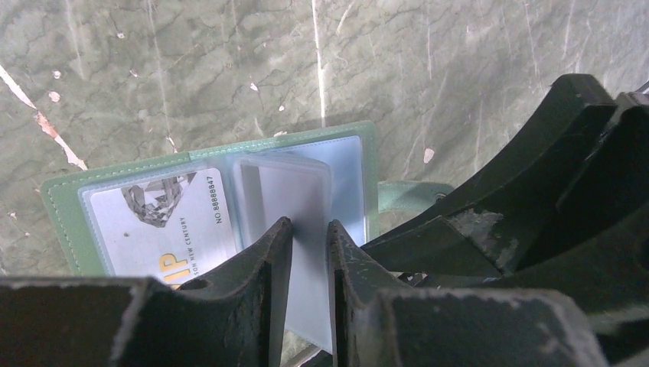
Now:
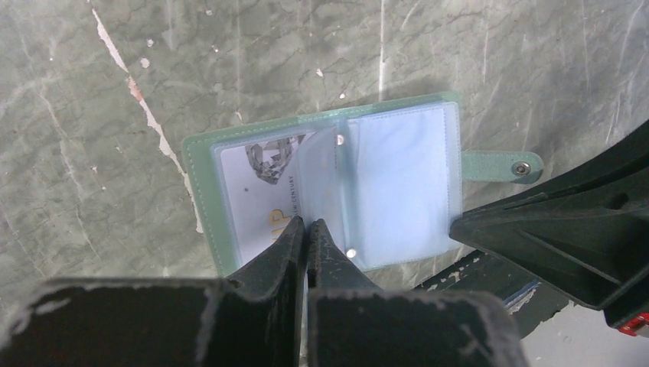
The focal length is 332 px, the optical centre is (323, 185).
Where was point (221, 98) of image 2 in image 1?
[148, 125]
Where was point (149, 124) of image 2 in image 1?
[70, 161]
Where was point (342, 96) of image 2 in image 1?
[281, 108]
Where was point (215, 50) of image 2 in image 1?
[134, 75]
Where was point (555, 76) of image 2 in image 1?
[502, 65]
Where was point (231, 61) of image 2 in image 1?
[154, 85]
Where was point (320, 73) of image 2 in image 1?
[254, 87]
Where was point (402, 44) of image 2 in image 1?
[340, 48]
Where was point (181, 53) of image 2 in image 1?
[96, 82]
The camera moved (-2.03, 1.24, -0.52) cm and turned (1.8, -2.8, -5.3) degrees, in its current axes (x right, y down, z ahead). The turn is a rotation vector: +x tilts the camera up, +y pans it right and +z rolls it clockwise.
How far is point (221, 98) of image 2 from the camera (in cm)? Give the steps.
Same point in image 1: (148, 125)
Lens distortion: small
Without the rotation = (148, 125) rotated by (-1.8, 2.8, 5.3) degrees = (175, 122)
Parallax in x = 175 - 221 = -46 px
Pixels from centre = 175 - 323 = -148 px
Depth = (focal length * move right - pixels from centre * move ahead) / parallax = (332 * (-2.03) - (-148) * (-0.52)) / (-46) = (-673.96 - 76.96) / (-46) = -750.92 / (-46) = 16.3 cm
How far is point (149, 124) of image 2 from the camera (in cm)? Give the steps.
Same point in image 1: (70, 161)
Lens distortion: small
Without the rotation = (70, 161) rotated by (-1.8, 2.8, 5.3) degrees = (98, 150)
Parallax in x = 98 - 149 = -51 px
Pixels from centre = 98 - 323 = -225 px
Depth = (focal length * move right - pixels from centre * move ahead) / parallax = (332 * (-2.03) - (-225) * (-0.52)) / (-51) = (-673.96 - 117) / (-51) = -790.96 / (-51) = 15.5 cm
